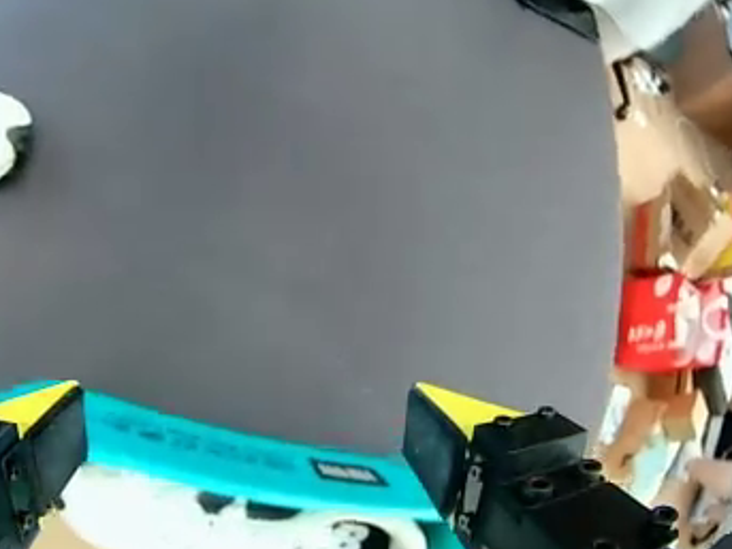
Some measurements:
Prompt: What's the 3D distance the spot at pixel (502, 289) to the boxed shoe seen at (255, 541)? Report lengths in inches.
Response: 12.9 in

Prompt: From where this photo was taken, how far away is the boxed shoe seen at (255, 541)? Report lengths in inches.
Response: 10.5 in

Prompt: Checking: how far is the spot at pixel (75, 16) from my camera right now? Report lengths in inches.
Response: 14.2 in

